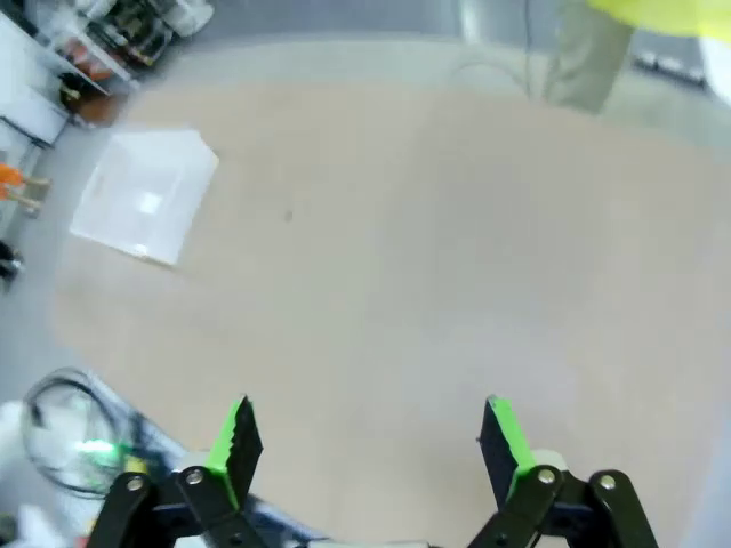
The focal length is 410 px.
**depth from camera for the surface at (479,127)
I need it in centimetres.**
49.7 centimetres.

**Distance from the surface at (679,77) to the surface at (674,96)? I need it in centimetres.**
13.0 centimetres.

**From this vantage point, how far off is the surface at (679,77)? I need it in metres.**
1.198 metres.

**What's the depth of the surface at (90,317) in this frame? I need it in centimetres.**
66.6 centimetres.

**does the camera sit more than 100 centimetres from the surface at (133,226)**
No.

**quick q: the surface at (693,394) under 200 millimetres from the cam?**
No.

